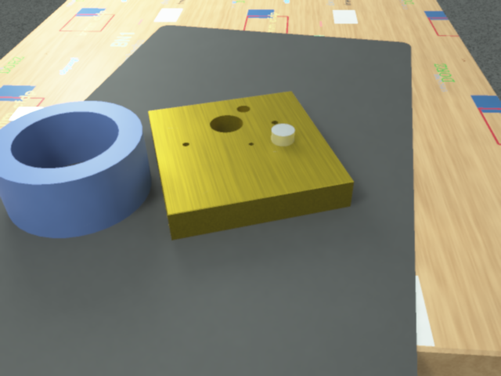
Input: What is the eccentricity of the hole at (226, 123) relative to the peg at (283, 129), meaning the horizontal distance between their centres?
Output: 53 mm
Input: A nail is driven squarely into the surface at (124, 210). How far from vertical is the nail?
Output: 90°
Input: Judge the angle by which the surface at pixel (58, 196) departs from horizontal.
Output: 90°
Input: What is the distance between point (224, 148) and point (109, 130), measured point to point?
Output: 93 mm
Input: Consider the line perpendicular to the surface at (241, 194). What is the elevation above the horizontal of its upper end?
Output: 90°
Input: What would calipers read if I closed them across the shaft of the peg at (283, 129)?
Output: 18 mm
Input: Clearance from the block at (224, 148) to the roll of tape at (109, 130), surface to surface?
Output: 7 mm
